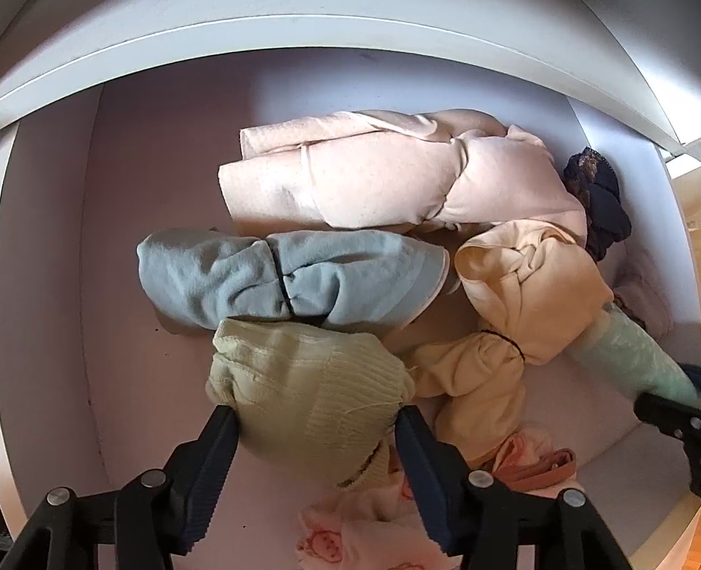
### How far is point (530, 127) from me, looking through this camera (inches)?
8.6

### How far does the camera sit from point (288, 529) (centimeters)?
12.4

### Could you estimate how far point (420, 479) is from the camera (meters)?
0.075

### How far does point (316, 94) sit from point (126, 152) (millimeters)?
119

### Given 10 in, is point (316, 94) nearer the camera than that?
yes

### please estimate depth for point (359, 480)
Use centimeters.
10.1

